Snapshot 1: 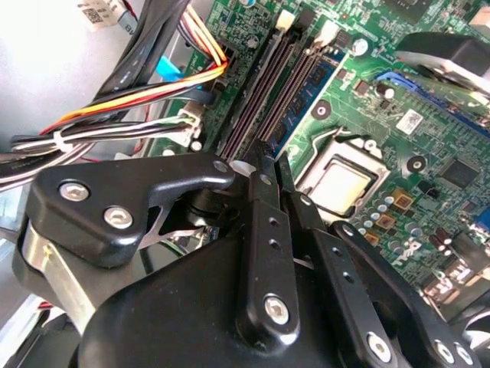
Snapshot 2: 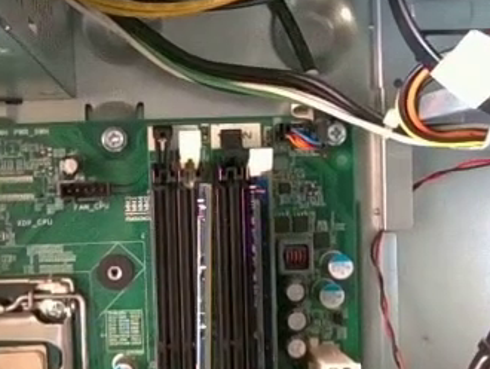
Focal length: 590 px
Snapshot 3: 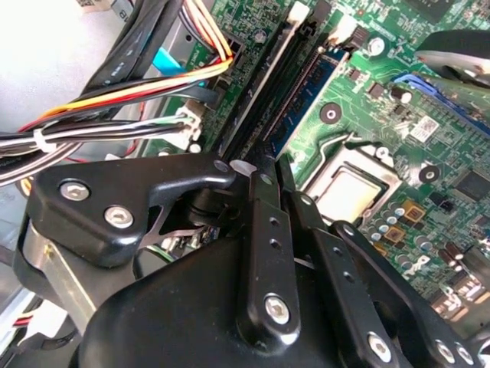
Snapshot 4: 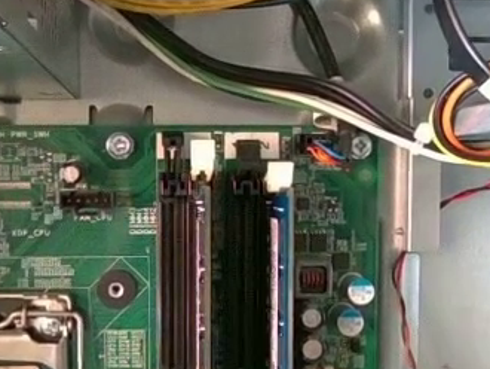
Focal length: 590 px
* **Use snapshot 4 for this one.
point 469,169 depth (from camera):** 205 mm
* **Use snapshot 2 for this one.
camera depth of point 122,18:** 179 mm
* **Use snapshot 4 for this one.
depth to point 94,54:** 184 mm
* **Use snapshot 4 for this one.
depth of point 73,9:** 171 mm
